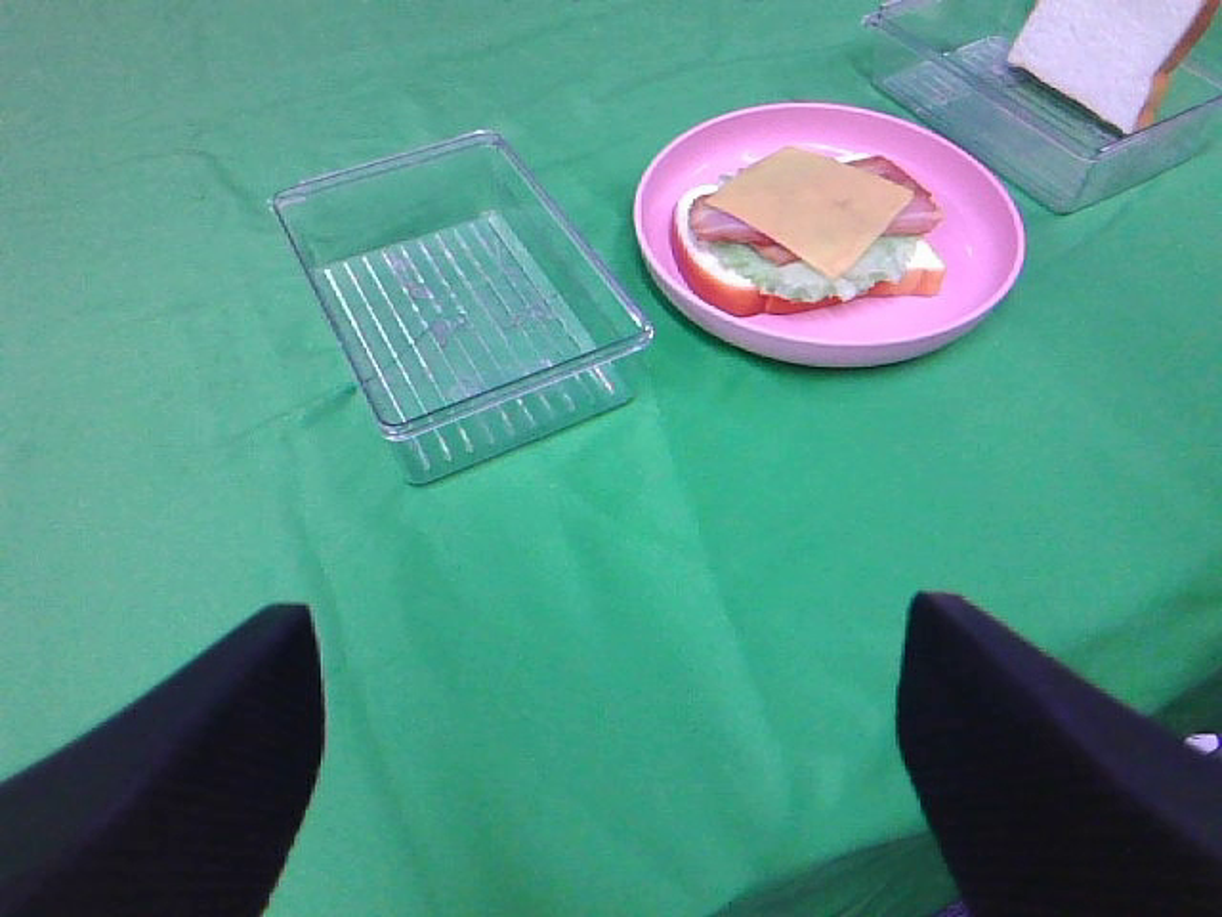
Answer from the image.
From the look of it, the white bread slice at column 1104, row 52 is sixty-one centimetres from the camera.
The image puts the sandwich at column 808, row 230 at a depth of fifty centimetres.
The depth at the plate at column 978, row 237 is fifty-three centimetres.
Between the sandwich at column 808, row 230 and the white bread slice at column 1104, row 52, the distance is twenty-seven centimetres.
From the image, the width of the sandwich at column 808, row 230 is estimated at fifteen centimetres.
